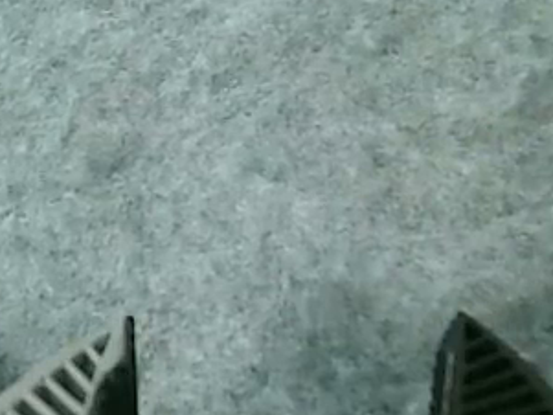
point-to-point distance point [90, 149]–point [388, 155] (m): 0.076
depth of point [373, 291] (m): 0.176
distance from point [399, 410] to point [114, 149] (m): 0.095
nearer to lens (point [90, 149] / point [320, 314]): point [320, 314]
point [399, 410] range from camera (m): 0.164
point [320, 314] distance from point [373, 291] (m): 0.012
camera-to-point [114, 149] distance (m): 0.208
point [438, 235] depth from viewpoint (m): 0.177
